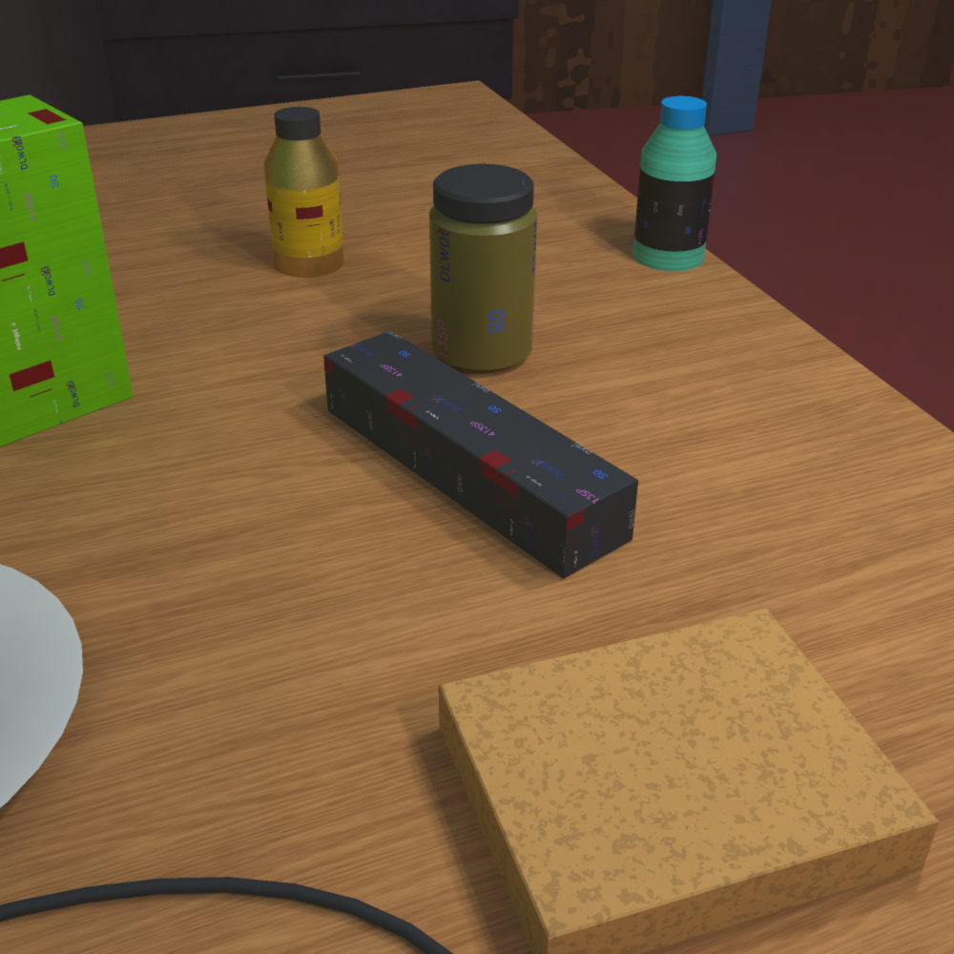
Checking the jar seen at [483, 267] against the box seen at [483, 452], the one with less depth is the box.
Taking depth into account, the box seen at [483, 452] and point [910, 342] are 1.90 m apart.
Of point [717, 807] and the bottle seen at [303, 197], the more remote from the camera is the bottle seen at [303, 197].
